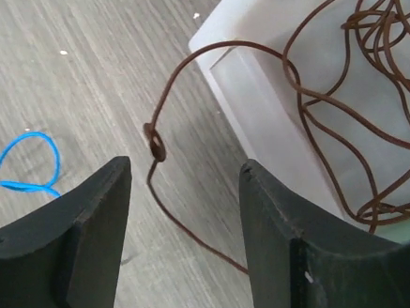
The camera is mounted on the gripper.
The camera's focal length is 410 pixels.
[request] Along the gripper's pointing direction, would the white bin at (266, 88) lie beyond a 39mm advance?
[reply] no
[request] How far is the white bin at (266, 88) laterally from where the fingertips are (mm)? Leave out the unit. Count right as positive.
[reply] 31
